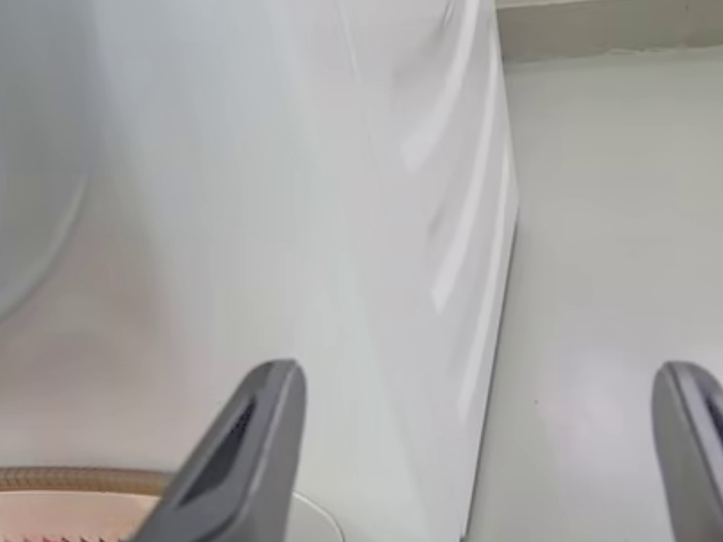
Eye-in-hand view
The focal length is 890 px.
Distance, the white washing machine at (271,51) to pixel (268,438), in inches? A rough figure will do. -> ~10 inches.
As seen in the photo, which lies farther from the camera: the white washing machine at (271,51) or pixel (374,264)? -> Pixel (374,264).
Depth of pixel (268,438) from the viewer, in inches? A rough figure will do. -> ~4 inches.
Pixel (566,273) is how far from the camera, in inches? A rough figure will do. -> ~32 inches.
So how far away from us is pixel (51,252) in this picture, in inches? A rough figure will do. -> ~16 inches.
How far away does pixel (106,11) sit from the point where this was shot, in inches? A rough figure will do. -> ~13 inches.
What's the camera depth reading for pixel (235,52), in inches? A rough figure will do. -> ~13 inches.
